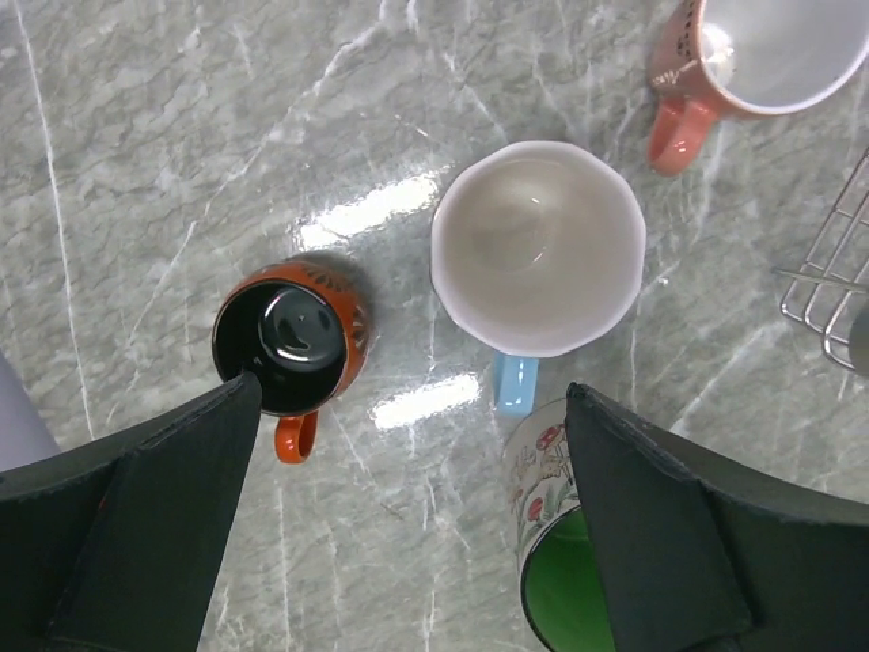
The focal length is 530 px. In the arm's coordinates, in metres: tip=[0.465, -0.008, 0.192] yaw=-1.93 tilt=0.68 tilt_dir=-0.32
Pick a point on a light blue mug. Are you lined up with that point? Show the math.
Light blue mug: at (537, 250)
Where the gripper would land, going straight down: (436, 298)
Offset right in the picture ≈ 0.058 m
Offset up in the picture ≈ 0.029 m
Picture right, in the arm's axes = (cos(yaw), sin(yaw)) = (cos(-1.93), sin(-1.93)) = (-0.352, -0.936)
Picture up, in the arm's axes = (-sin(yaw), cos(yaw)) = (0.936, -0.352)
Move = offset right × picture right + offset up × picture up = 0.058 × (-0.352, -0.936) + 0.029 × (0.936, -0.352) = (0.007, -0.064) m
New position = tip + move = (0.465, -0.008) + (0.007, -0.064) = (0.472, -0.072) m
Distance to move = √(0.007² + (-0.064)²) = 0.064 m
Lined up (within 0.02 m)? 0.064 ≥ 0.02, so no
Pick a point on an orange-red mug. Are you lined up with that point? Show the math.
Orange-red mug: at (288, 347)
Where the gripper would land, going straight down: (436, 298)
Offset right in the picture ≈ -0.088 m
Offset up in the picture ≈ -0.029 m
Picture right, in the arm's axes = (cos(yaw), sin(yaw)) = (cos(-1.93), sin(-1.93)) = (-0.352, -0.936)
Picture up, in the arm's axes = (-sin(yaw), cos(yaw)) = (0.936, -0.352)
Move = offset right × picture right + offset up × picture up = -0.088 × (-0.352, -0.936) + (-0.029) × (0.936, -0.352) = (0.004, 0.093) m
New position = tip + move = (0.465, -0.008) + (0.004, 0.093) = (0.469, 0.085) m
Distance to move = √(0.004² + 0.093²) = 0.093 m
Lined up (within 0.02 m)? 0.093 ≥ 0.02, so no
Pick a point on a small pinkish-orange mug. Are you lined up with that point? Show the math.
Small pinkish-orange mug: at (740, 56)
Where the gripper would land, going straight down: (436, 298)
Offset right in the picture ≈ 0.161 m
Offset up in the picture ≈ 0.133 m
Picture right, in the arm's axes = (cos(yaw), sin(yaw)) = (cos(-1.93), sin(-1.93)) = (-0.352, -0.936)
Picture up, in the arm's axes = (-sin(yaw), cos(yaw)) = (0.936, -0.352)
Move = offset right × picture right + offset up × picture up = 0.161 × (-0.352, -0.936) + 0.133 × (0.936, -0.352) = (0.068, -0.198) m
New position = tip + move = (0.465, -0.008) + (0.068, -0.198) = (0.533, -0.206) m
Distance to move = √(0.068² + (-0.198)²) = 0.209 m
Lined up (within 0.02 m)? 0.209 ≥ 0.02, so no
